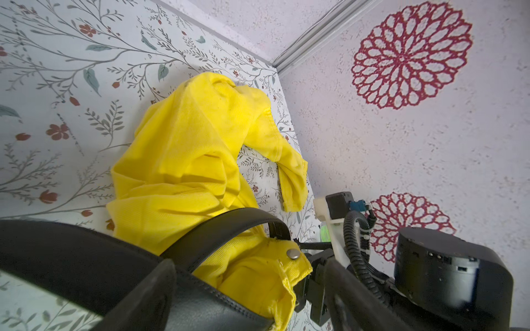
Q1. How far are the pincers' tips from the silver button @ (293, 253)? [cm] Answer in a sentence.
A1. The distance from the fingertips to the silver button @ (293, 253) is 13.8 cm.

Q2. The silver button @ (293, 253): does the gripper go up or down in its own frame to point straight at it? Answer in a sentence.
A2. To aim directly at the silver button @ (293, 253), the end effector must shift, in its own frame, down.

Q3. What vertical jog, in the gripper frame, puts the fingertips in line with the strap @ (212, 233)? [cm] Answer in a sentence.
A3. The up/down move of the end effector in its own frame that lines it up with the strap @ (212, 233) is 4.3 cm down.

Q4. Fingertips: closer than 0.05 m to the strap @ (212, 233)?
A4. No.

